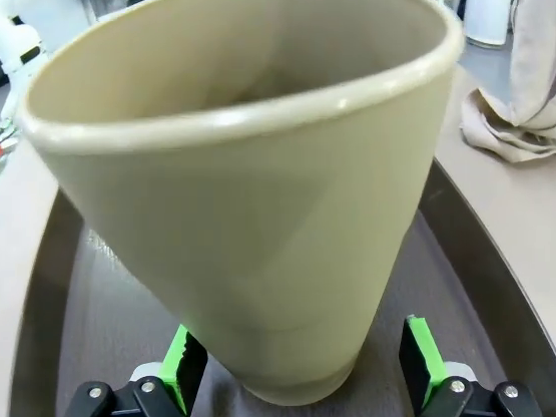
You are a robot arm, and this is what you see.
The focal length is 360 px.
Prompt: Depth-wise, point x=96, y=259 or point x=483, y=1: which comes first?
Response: point x=96, y=259

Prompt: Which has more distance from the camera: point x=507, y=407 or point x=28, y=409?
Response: point x=28, y=409

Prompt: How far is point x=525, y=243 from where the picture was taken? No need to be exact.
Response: approx. 20 cm

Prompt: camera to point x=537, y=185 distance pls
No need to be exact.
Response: approx. 23 cm

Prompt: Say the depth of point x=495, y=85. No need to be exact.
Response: approx. 197 cm

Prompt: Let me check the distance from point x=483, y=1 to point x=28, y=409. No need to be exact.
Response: approx. 317 cm

